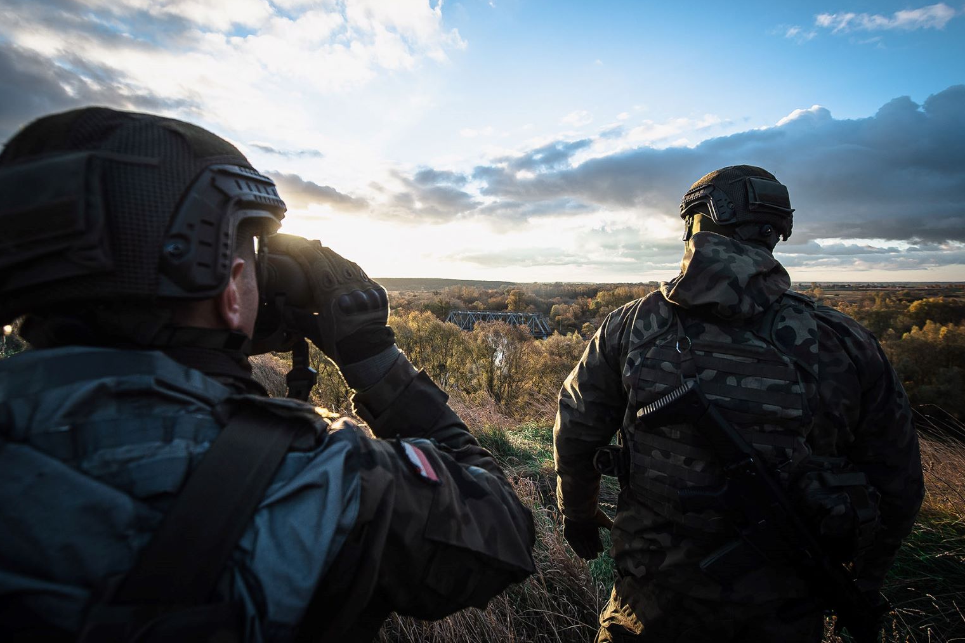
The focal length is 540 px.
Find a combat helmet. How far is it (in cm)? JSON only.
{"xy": [106, 215], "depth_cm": 42.8}
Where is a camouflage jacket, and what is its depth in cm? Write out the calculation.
Location: (829, 428)
Opposite edges: (561, 409), (911, 422)
Size in the image = √((911 - 561)² + (422 - 409)²) = 350 px
True size ≈ 53.7 cm
Distance = focal length × true size / size in the image = 540 × 53.7 / 350 = 82.9 cm
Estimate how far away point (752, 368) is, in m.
0.789
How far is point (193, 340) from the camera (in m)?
0.464
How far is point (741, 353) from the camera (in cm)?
80.1
